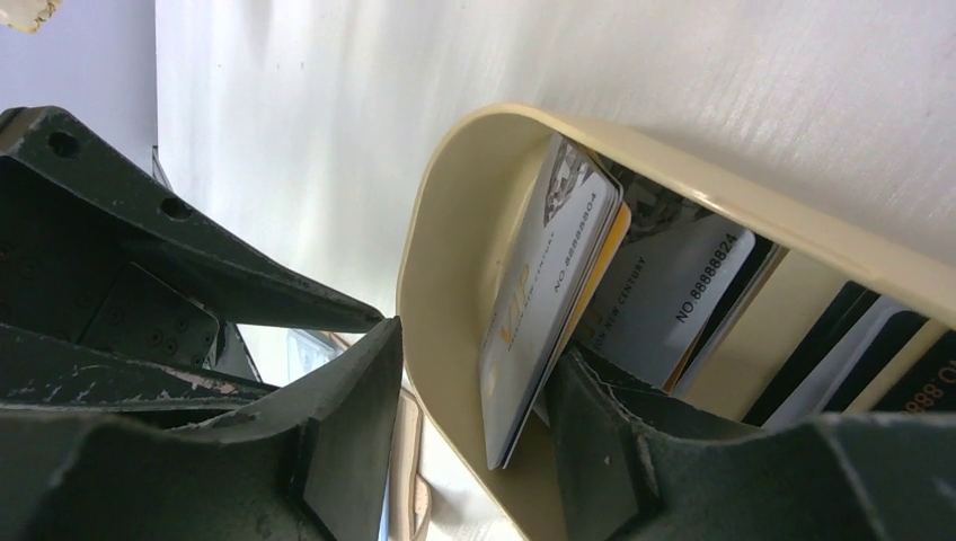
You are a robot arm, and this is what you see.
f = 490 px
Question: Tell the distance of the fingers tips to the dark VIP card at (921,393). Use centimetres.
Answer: 10.3

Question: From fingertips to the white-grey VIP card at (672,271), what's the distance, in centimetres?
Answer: 6.1

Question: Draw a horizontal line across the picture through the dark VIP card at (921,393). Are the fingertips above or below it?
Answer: above

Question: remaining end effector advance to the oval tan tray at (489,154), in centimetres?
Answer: 3.5

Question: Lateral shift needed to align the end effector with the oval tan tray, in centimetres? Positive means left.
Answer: -0.6

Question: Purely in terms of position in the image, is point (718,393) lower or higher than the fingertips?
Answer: lower

